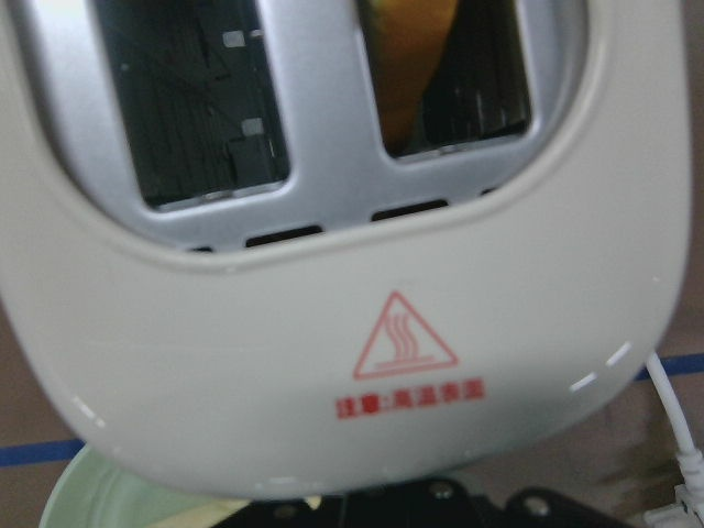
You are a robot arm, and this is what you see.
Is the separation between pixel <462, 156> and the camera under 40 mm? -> Nope
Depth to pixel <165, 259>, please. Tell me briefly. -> About 83 mm.
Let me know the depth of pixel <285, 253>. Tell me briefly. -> Maybe 84 mm.
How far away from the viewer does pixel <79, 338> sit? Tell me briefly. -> Pixel <79, 338> sits about 85 mm away.
